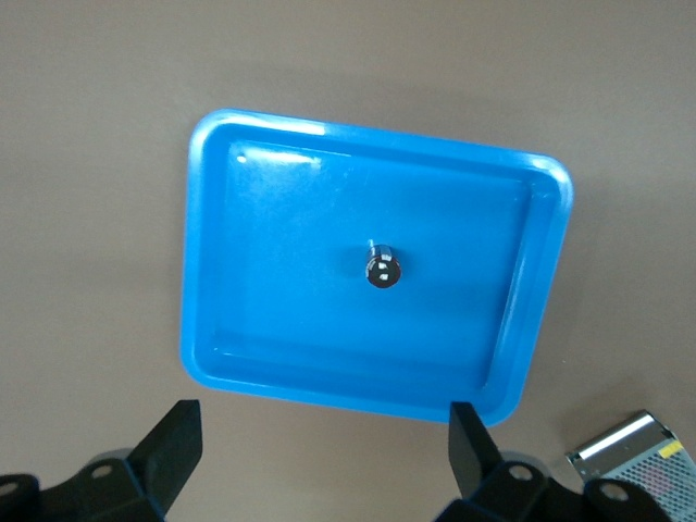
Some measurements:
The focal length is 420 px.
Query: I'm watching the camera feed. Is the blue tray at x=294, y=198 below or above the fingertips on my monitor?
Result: Above.
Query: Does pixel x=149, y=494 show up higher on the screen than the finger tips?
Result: No.
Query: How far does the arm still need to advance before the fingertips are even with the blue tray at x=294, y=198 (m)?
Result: 0.240 metres.
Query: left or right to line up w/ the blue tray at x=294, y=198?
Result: Left.
